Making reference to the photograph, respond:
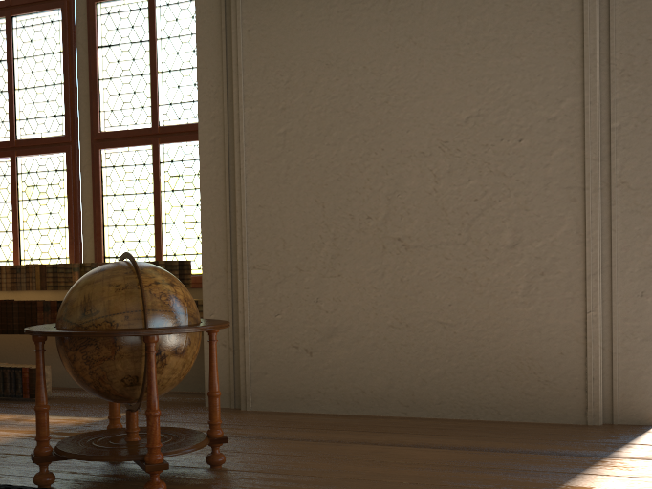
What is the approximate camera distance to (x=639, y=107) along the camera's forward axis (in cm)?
690

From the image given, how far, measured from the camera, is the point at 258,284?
25.8 ft

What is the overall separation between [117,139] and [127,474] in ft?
16.5

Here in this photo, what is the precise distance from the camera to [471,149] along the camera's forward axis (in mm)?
7242

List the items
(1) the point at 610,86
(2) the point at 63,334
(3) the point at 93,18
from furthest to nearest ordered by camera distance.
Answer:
(3) the point at 93,18, (1) the point at 610,86, (2) the point at 63,334

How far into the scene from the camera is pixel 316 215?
7.69 metres

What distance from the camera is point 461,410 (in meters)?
7.21

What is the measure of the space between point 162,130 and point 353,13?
273cm

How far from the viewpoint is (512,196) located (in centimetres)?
712

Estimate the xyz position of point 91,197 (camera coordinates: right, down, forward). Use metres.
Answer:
(-2.68, -0.54, 9.66)

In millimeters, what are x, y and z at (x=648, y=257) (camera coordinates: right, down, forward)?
(2566, 108, 6846)

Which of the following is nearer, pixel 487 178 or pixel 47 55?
pixel 487 178

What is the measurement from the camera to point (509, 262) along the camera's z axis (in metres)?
7.11

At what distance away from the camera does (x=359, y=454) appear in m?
5.88

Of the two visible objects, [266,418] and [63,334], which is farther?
[266,418]

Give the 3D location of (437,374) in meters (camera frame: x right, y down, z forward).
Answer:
(0.96, 1.13, 7.29)

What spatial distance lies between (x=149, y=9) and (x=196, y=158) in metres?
1.71

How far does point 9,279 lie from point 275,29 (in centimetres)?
406

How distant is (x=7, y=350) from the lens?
32.9 feet

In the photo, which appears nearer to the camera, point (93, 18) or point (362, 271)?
point (362, 271)

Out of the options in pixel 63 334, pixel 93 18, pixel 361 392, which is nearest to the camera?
pixel 63 334

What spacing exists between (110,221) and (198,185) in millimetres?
1177

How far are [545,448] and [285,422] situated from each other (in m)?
2.25
